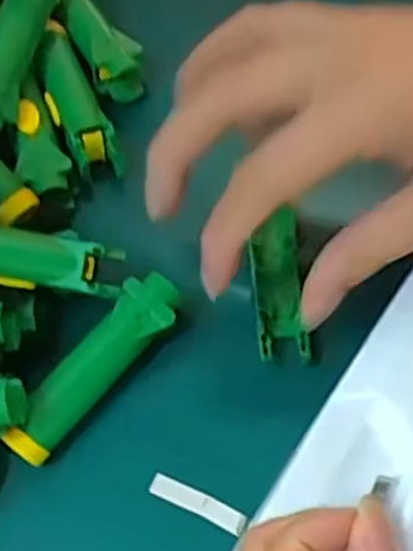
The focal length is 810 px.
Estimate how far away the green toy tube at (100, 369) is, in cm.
29.3
